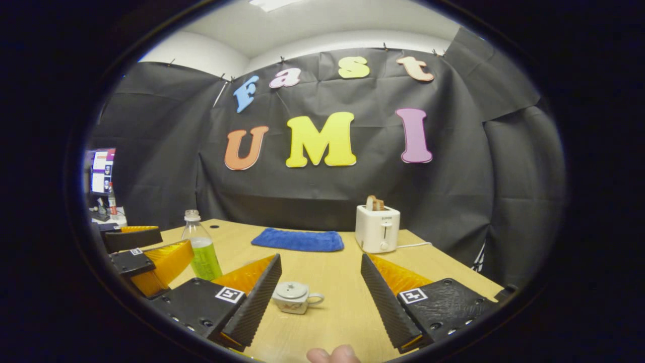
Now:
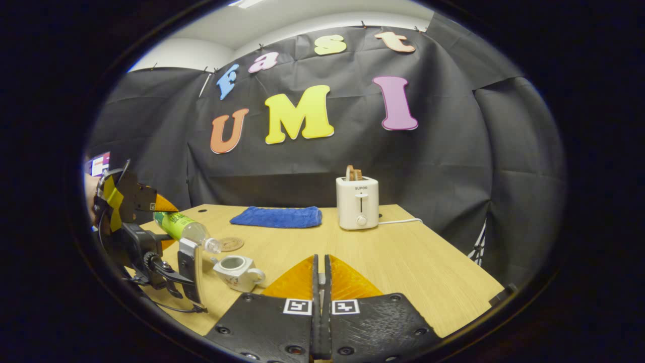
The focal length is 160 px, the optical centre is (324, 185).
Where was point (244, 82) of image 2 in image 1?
[264, 97]
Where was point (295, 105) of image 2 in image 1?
[319, 130]
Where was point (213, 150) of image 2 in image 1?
[228, 166]
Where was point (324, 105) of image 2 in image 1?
[348, 133]
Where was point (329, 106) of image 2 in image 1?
[352, 135]
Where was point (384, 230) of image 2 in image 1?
[402, 253]
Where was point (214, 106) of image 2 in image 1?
[230, 118]
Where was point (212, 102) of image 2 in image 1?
[228, 114]
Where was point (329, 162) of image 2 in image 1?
[350, 190]
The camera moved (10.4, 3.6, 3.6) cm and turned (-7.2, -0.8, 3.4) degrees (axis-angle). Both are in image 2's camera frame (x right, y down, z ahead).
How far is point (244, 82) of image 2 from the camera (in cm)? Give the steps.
Match in image 1: (264, 97)
Lens distortion: too large to triangulate
Depth ≈ 78.6 cm
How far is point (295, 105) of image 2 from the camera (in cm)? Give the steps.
Match in image 1: (319, 130)
Lens distortion: too large to triangulate
Depth ≈ 70.9 cm
